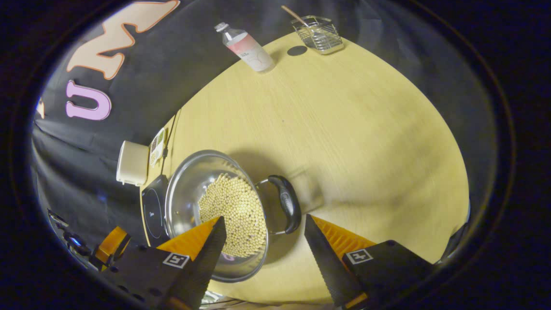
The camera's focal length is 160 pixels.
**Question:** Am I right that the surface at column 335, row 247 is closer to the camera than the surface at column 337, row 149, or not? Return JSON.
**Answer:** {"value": true}

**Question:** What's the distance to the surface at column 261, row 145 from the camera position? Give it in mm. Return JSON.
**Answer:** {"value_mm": 293}

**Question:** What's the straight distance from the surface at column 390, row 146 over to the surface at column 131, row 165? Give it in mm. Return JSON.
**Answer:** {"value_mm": 898}

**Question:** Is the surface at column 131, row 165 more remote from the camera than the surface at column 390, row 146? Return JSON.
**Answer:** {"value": true}

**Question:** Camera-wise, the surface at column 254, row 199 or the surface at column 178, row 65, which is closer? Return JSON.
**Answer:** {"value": "surface at column 254, row 199"}

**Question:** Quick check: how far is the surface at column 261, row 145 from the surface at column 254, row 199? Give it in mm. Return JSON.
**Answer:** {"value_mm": 115}

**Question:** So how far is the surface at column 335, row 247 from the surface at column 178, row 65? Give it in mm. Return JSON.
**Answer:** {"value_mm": 604}

